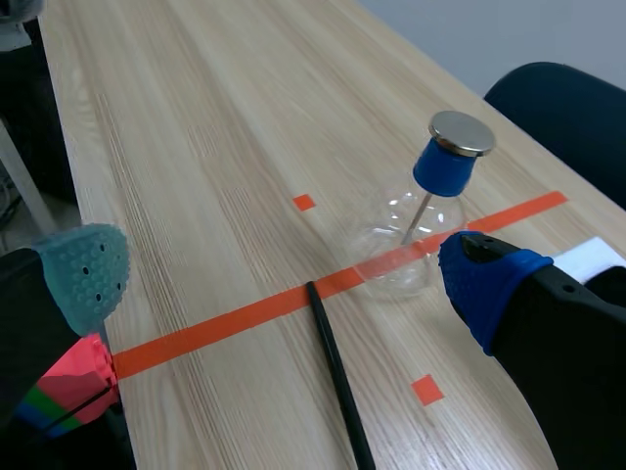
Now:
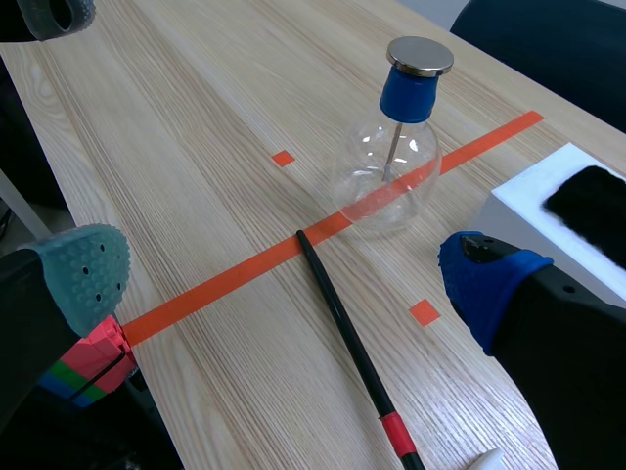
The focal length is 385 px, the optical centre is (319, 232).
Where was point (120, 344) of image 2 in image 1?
[108, 377]
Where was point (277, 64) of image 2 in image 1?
[311, 105]
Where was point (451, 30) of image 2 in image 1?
[485, 98]
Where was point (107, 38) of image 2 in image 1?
[150, 55]
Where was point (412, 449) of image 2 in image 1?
out of view
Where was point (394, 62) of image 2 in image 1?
[435, 134]
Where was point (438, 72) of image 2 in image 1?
[478, 154]
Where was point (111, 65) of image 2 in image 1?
[149, 81]
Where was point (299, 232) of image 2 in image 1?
[310, 283]
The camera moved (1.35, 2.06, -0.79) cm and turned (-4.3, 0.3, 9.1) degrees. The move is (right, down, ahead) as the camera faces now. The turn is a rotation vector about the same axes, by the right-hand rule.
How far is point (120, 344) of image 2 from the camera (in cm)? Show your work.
Match in image 1: (108, 377)
Lens distortion: small
With the camera's turn undone = (108, 377) rotated by (4.3, -0.3, -9.1) degrees = (134, 376)
Shift in y = 376 - 344 = 32 px
Pixels from centre = 376 - 232 = 144 px
Depth = (focal length × move down - pixels from centre × move ahead) / shift = (385 × 2.06 - 144 × (-0.79)) / 32 = (793.1 - (-113.76)) / 32 = 906.86 / 32 = 28.3 cm
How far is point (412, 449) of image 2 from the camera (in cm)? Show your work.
Match in image 1: out of view, so can't triangulate
Estimated depth ≈ 22.9 cm
